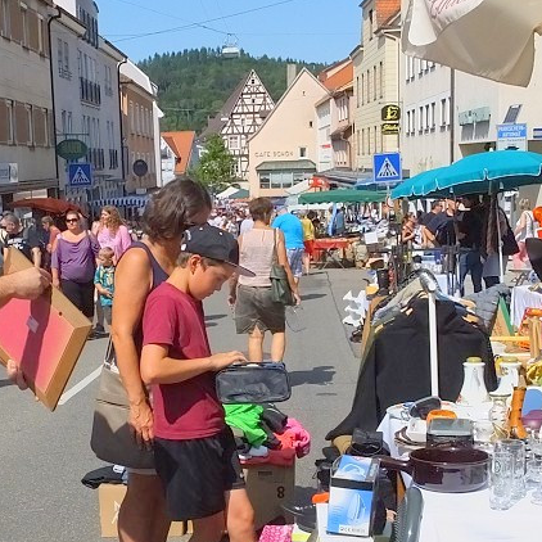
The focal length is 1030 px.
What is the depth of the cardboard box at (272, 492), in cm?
553.9
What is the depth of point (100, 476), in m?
5.363
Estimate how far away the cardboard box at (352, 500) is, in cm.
347.1
